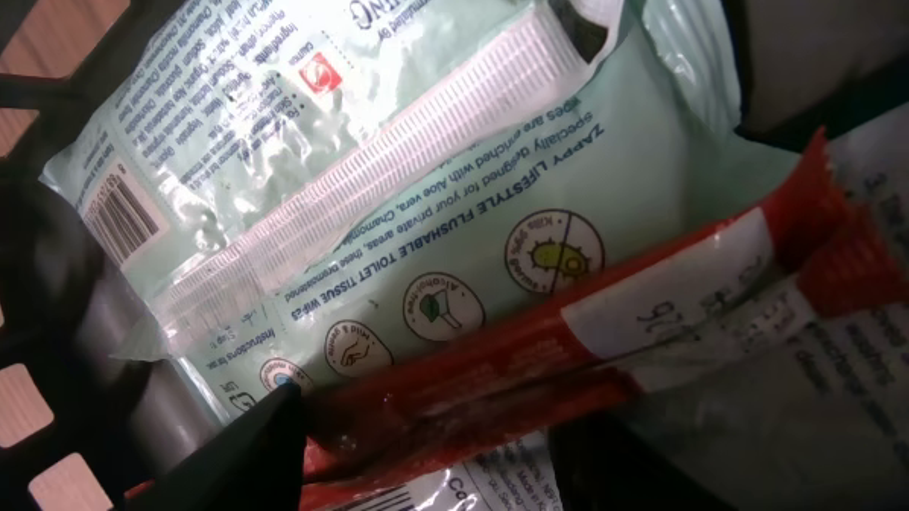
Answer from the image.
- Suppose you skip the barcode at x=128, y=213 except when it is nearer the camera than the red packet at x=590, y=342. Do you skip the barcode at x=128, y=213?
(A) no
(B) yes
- (B)
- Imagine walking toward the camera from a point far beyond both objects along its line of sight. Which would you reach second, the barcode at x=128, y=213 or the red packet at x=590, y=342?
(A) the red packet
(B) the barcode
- (A)
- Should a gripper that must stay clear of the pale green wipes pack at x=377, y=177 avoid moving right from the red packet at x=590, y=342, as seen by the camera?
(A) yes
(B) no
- (B)
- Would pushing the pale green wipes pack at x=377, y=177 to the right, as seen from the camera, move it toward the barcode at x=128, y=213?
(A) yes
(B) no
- (B)
